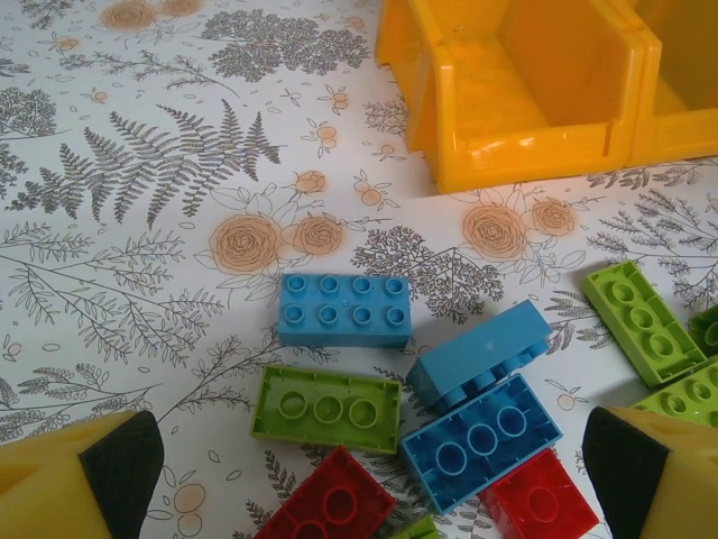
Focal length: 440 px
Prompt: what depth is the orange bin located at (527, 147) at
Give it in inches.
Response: About 9.8 inches

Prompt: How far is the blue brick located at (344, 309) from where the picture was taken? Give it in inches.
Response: About 8.3 inches

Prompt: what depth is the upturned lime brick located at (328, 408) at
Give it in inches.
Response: About 7.8 inches

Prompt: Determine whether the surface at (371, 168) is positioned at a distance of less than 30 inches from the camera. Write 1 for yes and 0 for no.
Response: 1

